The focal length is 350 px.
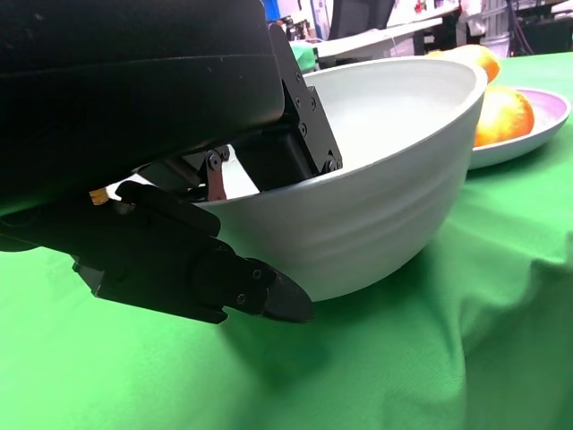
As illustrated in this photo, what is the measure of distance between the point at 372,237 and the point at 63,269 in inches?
11.74

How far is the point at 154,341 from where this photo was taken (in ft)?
0.675

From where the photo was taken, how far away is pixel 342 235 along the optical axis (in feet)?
0.440

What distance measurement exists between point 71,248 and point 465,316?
0.537 ft

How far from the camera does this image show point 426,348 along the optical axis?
0.158 meters

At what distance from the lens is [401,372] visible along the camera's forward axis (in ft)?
0.498

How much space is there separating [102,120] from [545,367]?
200mm

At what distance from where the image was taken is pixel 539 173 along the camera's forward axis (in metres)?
0.266

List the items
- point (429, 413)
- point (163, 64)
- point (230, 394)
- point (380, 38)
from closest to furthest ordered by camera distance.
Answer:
point (163, 64)
point (429, 413)
point (230, 394)
point (380, 38)

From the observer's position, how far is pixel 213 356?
0.610 feet

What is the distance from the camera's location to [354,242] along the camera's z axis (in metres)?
0.138

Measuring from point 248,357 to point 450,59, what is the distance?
0.676 ft

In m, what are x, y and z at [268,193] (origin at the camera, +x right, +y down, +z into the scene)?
(-0.009, -0.008, 0.130)

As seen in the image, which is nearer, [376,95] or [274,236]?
[274,236]

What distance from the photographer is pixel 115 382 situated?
18.5cm

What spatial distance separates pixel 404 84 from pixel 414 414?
20.2 centimetres

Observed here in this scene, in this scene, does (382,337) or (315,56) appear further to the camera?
(315,56)

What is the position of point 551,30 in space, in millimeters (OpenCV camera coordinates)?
(1722, -1240, 2313)

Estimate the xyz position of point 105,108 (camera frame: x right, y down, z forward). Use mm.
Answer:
(-36, -20, 66)

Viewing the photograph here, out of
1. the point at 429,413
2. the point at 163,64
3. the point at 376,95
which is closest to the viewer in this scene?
the point at 163,64

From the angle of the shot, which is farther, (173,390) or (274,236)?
(173,390)

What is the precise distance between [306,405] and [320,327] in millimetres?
44

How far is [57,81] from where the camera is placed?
61mm
